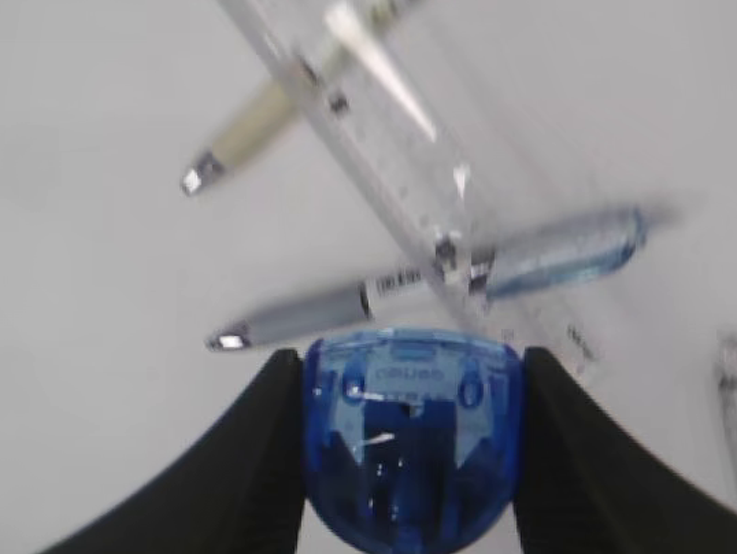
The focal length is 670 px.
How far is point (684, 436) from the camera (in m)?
0.21
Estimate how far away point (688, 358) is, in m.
0.20
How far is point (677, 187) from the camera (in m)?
0.20
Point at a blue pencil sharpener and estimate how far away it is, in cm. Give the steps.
Location: (410, 442)
Edges: (304, 445), (519, 445)
Span in the image = 519 - 304 = 215 px
True span ≈ 3.4 cm
Distance = focal length × true span / span in the image = 670 × 3.4 / 215 = 10.6 cm
